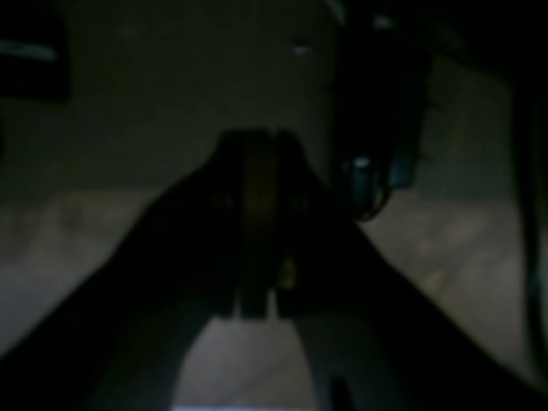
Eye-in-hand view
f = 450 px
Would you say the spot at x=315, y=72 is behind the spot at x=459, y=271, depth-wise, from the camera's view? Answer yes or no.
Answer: no
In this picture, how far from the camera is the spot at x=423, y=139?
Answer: 673 mm
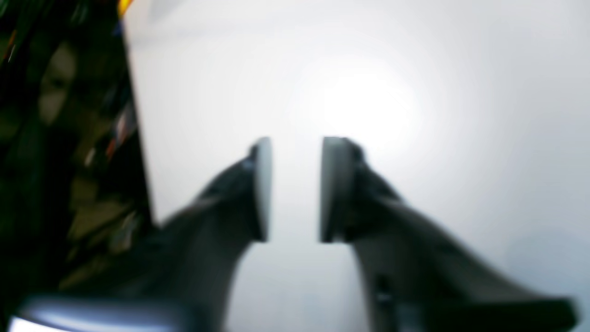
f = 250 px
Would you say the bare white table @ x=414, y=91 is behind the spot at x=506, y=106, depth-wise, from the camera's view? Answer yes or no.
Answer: yes
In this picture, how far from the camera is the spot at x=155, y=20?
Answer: 487 mm
